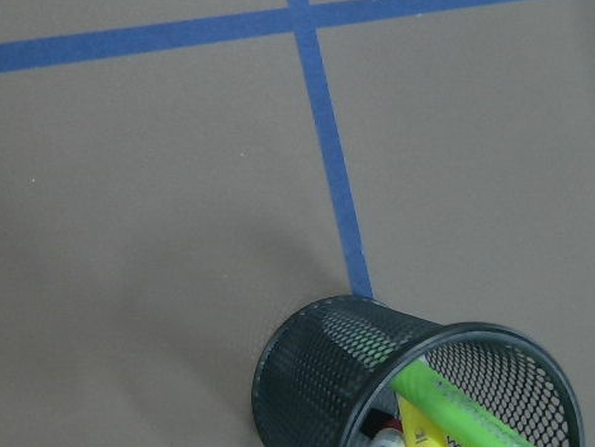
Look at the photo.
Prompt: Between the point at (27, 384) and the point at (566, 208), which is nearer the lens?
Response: the point at (27, 384)

